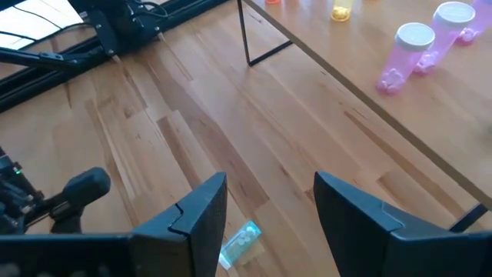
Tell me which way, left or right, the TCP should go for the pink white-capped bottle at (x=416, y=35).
I'd say right.
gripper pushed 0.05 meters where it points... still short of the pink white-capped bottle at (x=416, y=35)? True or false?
true
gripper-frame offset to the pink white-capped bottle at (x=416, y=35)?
The gripper should go 0.116 meters right, 0.063 meters up and 0.111 meters forward.
